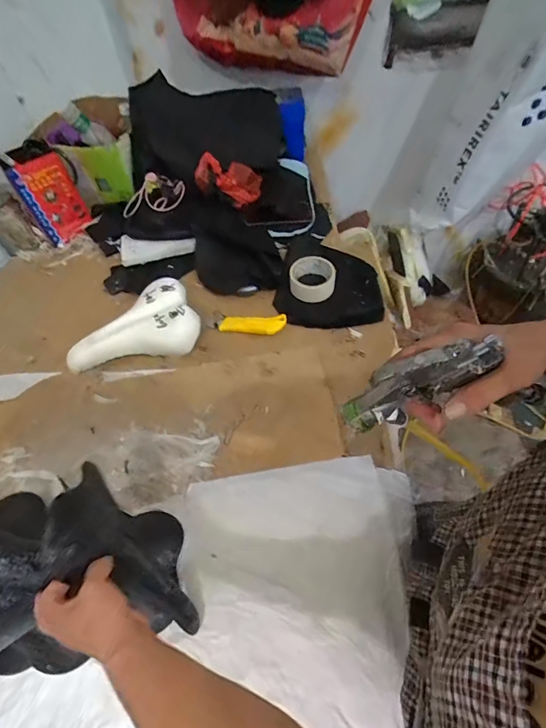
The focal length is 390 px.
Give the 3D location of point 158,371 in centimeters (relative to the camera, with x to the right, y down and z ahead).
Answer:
(-21.4, 1.5, 72.6)

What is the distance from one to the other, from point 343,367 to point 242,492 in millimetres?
290

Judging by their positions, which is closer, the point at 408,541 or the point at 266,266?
the point at 408,541

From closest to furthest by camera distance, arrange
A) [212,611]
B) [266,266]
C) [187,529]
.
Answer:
[212,611], [187,529], [266,266]

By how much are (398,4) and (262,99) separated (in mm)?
378

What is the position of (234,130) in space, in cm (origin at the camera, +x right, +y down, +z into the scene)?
(-9.4, -56.6, 94.0)

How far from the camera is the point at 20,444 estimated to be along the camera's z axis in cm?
66.6

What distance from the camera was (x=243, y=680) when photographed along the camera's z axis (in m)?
0.49

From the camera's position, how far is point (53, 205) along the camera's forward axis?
0.89 meters

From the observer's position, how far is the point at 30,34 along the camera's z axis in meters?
0.91

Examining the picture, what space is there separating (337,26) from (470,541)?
1.04 m

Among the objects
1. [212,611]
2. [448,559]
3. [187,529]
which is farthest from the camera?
[187,529]

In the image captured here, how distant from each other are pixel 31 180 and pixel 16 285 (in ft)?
0.77

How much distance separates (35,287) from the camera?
81.3 cm

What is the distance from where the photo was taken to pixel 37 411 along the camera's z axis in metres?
0.70

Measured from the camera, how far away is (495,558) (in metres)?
0.27

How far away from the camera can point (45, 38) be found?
91.9 centimetres

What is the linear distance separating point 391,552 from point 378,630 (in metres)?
0.10

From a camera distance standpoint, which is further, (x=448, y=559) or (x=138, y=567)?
(x=138, y=567)

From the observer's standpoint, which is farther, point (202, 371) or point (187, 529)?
point (202, 371)

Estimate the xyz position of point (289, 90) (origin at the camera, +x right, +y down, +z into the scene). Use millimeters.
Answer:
(45, -752, 1068)

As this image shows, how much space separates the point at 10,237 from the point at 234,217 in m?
0.53

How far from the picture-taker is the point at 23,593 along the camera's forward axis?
0.45 m
